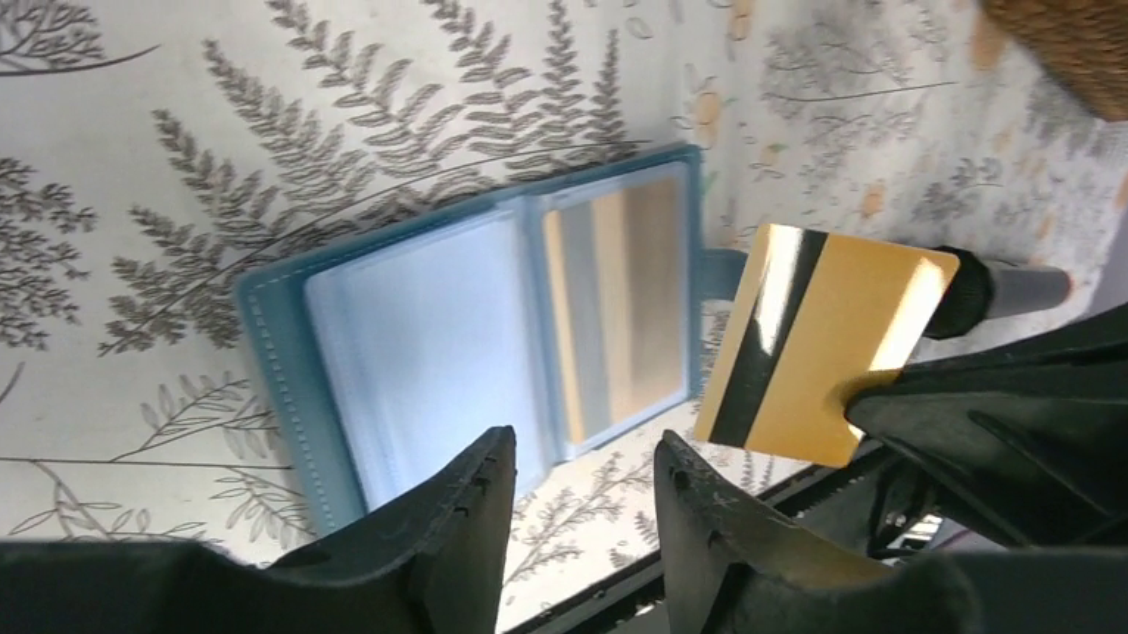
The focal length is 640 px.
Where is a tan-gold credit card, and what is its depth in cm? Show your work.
Pixel: (841, 293)
Edge pixels: (730, 315), (898, 370)
Span in the image = √((898 - 730)² + (370 - 315)²) = 177 px
Physical span ≈ 5.3 cm
Distance = focal length × physical span / span in the image = 640 × 5.3 / 177 = 19.2 cm
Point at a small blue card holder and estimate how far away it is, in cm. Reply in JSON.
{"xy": [299, 374], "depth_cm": 14.6}
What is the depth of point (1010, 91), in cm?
36.3
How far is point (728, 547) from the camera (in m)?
0.077
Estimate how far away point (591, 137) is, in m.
0.198
